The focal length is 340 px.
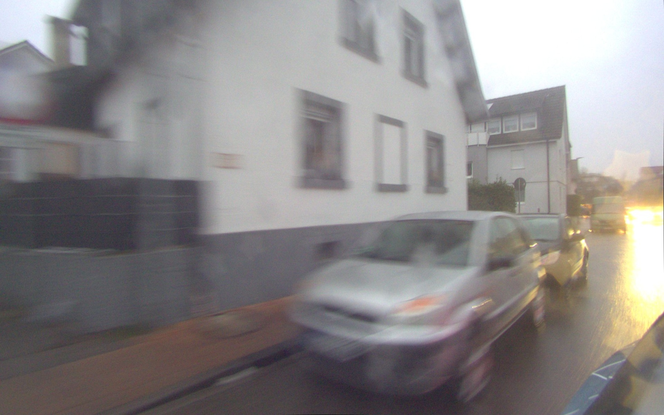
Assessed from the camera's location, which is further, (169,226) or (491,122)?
(491,122)

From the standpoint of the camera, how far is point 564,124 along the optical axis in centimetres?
2758

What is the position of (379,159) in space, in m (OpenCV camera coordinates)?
(1.17, -0.94, 7.66)

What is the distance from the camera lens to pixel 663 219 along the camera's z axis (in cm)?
3222

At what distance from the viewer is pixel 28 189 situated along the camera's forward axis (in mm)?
7614

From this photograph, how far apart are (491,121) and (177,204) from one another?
28255mm

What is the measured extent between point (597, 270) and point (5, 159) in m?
14.0

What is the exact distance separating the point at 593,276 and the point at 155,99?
942cm

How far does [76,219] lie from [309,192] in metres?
3.37

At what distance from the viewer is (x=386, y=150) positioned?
7909 millimetres

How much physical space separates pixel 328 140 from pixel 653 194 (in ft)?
237

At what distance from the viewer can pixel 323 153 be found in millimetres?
6378

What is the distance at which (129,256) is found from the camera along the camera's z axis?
3891 mm

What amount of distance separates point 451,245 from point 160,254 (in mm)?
4057

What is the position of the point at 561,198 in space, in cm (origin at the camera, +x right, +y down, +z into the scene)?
(1686, -33, 2474)

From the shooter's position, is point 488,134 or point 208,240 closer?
point 208,240

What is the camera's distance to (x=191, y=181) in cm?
450

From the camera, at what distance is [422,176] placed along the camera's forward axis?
908 cm

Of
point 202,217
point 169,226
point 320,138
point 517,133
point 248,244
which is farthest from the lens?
point 517,133

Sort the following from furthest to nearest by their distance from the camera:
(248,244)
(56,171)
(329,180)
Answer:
(56,171) → (329,180) → (248,244)

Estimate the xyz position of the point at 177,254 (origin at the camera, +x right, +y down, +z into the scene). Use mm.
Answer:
(-1864, 612, 4259)

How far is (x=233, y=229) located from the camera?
16.3 feet

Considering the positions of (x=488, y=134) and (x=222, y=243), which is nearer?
(x=222, y=243)
